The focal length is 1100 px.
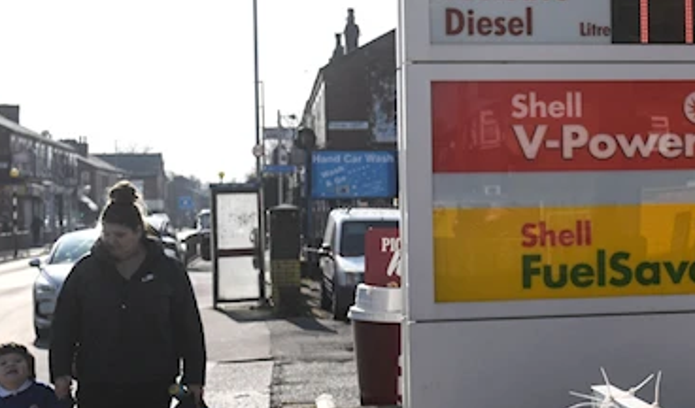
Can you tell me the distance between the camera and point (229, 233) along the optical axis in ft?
73.5

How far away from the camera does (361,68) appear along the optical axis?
6025 centimetres

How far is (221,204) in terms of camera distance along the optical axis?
72.6 feet

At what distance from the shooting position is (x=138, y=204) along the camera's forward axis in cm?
556

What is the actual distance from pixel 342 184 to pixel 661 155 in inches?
1139

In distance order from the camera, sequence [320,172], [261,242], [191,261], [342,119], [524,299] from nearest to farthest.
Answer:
[524,299]
[261,242]
[320,172]
[191,261]
[342,119]

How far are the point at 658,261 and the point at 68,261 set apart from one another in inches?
563

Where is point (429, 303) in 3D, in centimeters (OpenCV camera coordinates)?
(40, 48, 530)

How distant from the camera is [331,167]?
34.3 meters

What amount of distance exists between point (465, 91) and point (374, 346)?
2.14 meters

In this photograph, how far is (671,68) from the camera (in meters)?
5.48

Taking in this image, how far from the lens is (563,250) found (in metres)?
5.42

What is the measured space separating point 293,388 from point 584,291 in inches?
267

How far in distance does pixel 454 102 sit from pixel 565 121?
1.89 feet

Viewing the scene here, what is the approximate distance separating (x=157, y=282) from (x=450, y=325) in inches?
56.5

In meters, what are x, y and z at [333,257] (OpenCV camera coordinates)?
(-0.25, 0.96, 19.67)

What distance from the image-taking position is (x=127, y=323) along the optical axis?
17.4ft

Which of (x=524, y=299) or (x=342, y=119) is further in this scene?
(x=342, y=119)

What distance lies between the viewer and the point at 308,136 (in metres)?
26.4

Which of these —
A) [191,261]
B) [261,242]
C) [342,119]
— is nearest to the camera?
[261,242]

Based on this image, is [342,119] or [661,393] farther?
[342,119]

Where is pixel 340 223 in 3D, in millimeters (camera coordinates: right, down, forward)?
(-118, 360, 20114)

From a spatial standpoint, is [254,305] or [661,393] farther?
[254,305]
